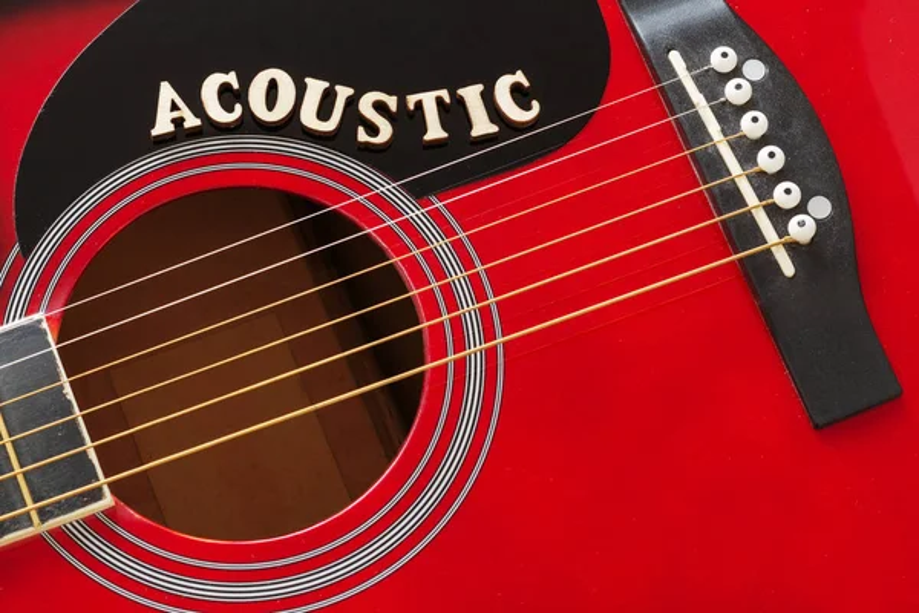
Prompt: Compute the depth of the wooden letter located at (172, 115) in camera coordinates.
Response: 0.468 m.

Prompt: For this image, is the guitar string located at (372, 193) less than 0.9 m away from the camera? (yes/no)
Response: Yes.

